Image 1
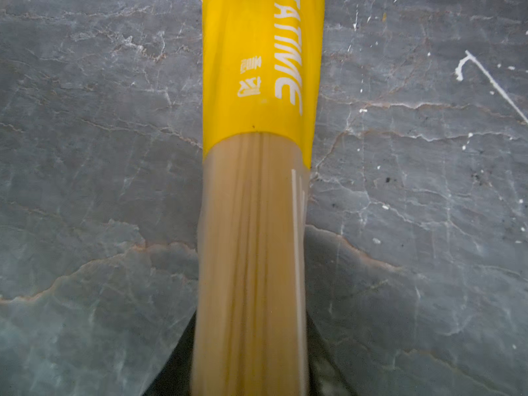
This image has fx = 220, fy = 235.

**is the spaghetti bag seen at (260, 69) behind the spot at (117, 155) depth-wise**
No

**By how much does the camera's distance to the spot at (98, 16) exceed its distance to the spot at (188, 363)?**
The spot at (98, 16) is 10.6 centimeters farther back.

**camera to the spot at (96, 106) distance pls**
Roughly 14.5 centimeters from the viewpoint.

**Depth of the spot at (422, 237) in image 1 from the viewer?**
Approximately 12.3 centimeters.

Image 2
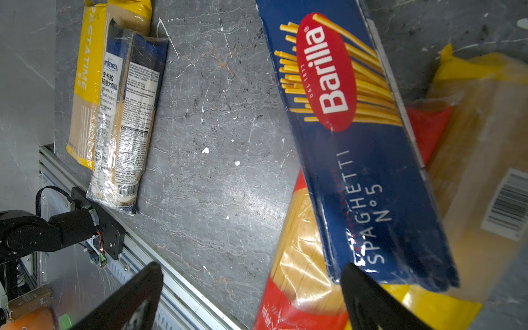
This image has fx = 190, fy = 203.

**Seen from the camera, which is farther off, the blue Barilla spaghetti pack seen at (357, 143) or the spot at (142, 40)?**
My answer is the spot at (142, 40).

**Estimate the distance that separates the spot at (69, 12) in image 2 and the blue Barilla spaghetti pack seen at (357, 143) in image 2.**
It comes to 59.0 centimeters.

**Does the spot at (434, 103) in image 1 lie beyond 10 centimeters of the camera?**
Yes

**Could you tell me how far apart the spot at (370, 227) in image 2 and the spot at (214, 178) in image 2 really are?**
I'd say 18.7 centimeters.

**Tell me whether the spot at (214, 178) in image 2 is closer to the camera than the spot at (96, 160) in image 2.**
Yes

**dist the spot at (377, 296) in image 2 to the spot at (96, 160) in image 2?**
About 38.1 centimeters, straight-line.

